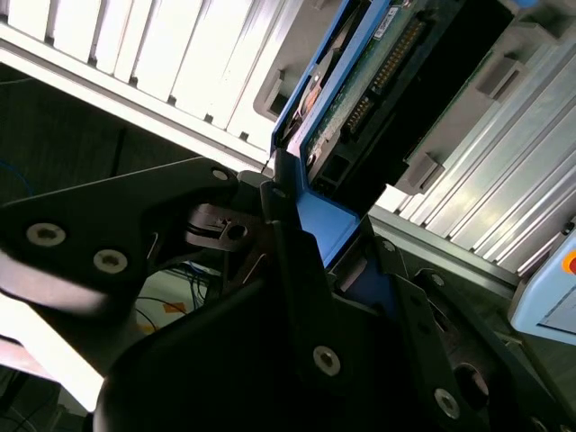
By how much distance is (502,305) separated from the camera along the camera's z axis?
157.7 centimetres

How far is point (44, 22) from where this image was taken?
31.9cm

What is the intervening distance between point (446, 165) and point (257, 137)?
0.207m

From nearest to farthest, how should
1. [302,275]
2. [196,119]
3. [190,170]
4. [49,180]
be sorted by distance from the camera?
[302,275] → [190,170] → [196,119] → [49,180]

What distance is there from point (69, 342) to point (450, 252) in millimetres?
458

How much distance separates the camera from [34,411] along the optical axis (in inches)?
69.67

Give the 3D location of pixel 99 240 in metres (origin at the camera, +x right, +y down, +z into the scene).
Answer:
(-0.037, 0.005, 0.071)

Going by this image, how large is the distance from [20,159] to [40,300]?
60.97 inches

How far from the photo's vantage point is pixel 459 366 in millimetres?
100

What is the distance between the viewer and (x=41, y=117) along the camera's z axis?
1.200 m

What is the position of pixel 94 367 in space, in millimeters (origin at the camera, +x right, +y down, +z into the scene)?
(-34, 27, 61)

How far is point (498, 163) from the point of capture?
386mm

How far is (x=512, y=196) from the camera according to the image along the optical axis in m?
0.408

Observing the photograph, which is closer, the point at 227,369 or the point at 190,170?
the point at 227,369

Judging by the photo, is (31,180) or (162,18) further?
(31,180)

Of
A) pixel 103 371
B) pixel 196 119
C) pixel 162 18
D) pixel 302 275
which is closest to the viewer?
pixel 103 371

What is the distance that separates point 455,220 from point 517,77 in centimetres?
17.2

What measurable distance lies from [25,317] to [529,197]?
0.476 m

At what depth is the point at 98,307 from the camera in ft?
0.214

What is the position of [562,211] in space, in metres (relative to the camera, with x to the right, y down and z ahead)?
(0.326, -0.004, 0.417)

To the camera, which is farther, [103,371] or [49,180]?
[49,180]

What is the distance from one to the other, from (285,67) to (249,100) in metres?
0.049

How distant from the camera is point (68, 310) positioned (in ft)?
0.216
